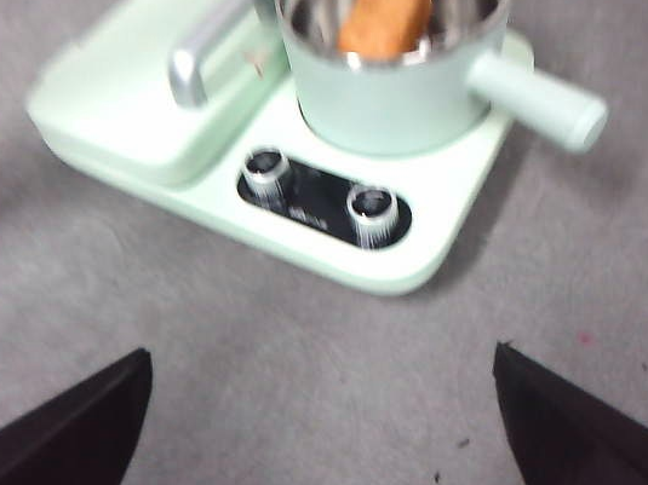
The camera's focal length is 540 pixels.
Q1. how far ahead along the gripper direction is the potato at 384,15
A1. Roughly 0.284m.

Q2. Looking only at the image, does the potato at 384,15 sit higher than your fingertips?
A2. Yes.

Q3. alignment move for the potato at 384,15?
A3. Shift it 0.041m to the right and 0.076m up.

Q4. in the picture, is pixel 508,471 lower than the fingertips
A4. Yes.

